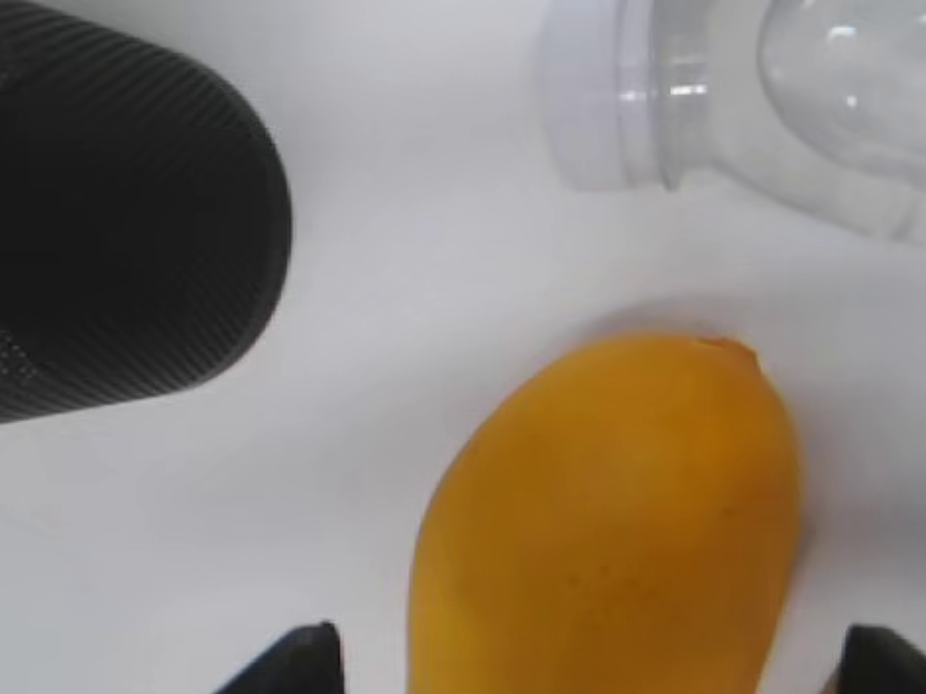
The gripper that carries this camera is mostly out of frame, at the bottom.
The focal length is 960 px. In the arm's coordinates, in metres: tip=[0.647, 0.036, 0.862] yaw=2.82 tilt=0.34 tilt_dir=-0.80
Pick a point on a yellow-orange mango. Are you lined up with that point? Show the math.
Yellow-orange mango: pixel (610, 535)
Spot straight below the gripper: (639, 605)
Offset right in the picture ~ -0.004 m
Offset up in the picture ~ 0.010 m
Picture right, in the arm's axes = (cos(yaw), sin(yaw)) = (cos(2.82), sin(2.82)) = (-0.949, 0.316)
Picture up, in the arm's axes = (-sin(yaw), cos(yaw)) = (-0.316, -0.949)
Move = offset right * picture right + offset up * picture up = -0.004 * (-0.949, 0.316) + 0.010 * (-0.316, -0.949) = (0.001, -0.011) m
New position = tip + move = (0.647, 0.036) + (0.001, -0.011) = (0.648, 0.025) m
Distance to move = sqrt(0.001**2 + (-0.011)**2) = 0.011 m
Lined up (within 0.02 m)? 0.011 < 0.02, so yes
